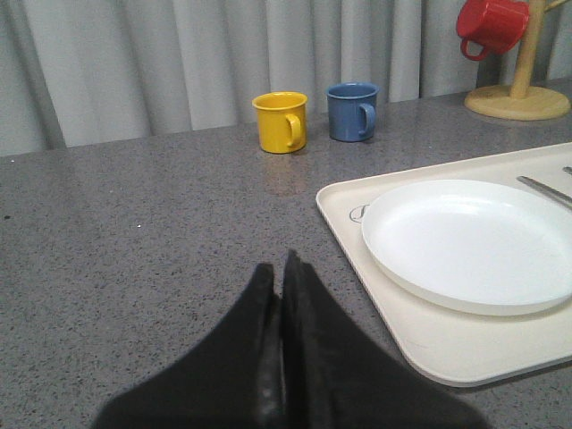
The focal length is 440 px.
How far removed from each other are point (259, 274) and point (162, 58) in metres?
0.639

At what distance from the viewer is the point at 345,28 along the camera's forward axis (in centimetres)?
70.1

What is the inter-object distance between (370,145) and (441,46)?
27.0 centimetres

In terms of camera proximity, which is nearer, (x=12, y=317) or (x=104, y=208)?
(x=12, y=317)

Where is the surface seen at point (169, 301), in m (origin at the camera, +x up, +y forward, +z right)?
(-0.087, 0.358, -0.096)

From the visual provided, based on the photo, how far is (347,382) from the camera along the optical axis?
65mm

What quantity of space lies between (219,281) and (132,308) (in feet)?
0.234

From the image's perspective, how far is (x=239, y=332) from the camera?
0.082 m

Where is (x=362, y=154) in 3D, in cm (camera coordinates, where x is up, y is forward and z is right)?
(5.4, 58.9, 10.2)

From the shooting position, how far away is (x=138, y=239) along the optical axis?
1.460 feet

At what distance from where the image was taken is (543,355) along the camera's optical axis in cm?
28.5

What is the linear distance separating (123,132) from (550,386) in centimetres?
64.0

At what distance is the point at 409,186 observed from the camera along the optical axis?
0.456 meters

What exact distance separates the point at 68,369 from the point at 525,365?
301 mm

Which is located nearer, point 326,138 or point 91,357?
point 91,357

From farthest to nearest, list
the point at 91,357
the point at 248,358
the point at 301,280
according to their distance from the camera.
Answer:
the point at 91,357, the point at 301,280, the point at 248,358

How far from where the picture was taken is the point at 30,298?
1.233ft

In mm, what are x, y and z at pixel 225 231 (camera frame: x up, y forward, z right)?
(-37, 447, -62)

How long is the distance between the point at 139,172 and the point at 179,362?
1.812 feet

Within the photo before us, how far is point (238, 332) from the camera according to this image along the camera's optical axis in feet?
0.269

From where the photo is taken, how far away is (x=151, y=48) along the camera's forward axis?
2.198 feet

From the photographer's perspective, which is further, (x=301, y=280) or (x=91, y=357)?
(x=91, y=357)

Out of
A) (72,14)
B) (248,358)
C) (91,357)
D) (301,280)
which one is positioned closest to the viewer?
(248,358)
